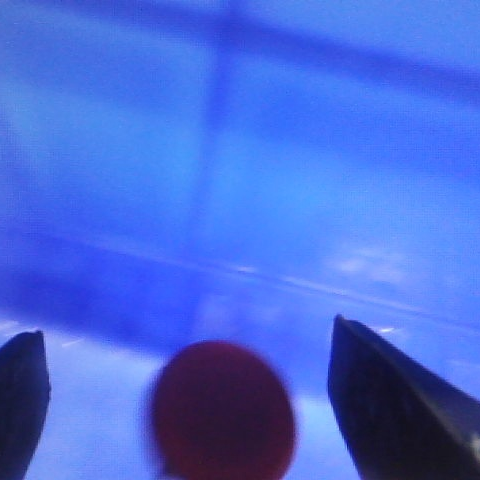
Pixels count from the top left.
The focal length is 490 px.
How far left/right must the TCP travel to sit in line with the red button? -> right 0.8 cm
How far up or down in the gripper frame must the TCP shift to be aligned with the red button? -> down 1.4 cm
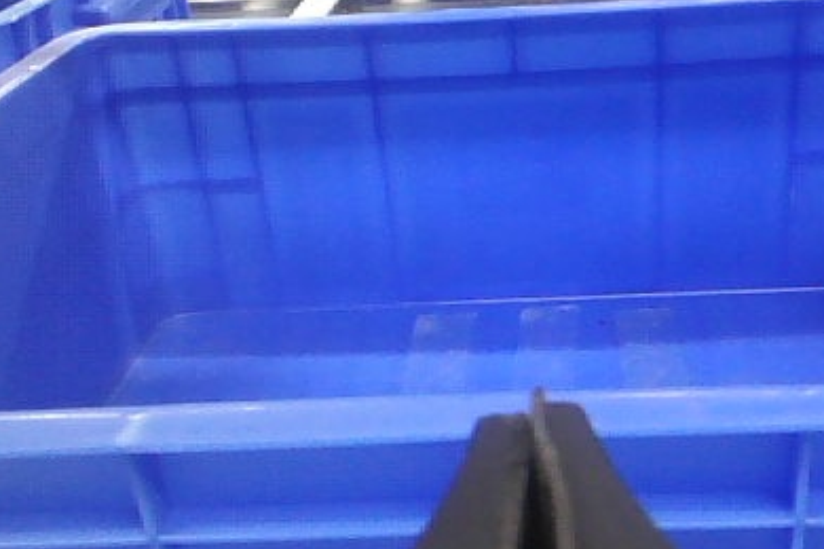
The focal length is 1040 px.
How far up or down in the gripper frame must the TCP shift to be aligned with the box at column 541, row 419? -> up 1.1 cm
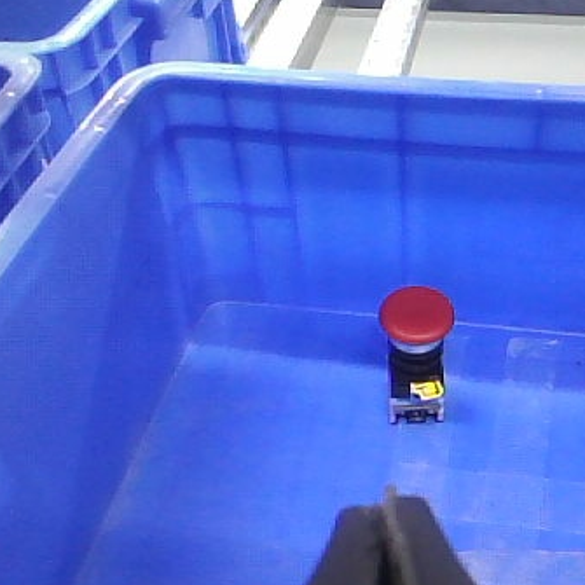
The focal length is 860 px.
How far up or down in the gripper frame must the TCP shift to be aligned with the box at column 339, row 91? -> up 3.2 cm
